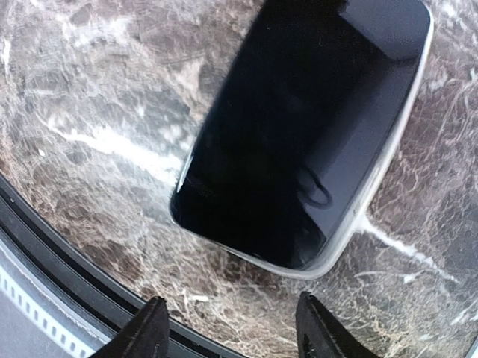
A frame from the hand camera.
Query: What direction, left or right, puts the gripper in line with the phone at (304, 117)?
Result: right
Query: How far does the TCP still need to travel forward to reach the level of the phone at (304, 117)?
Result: 45 millimetres
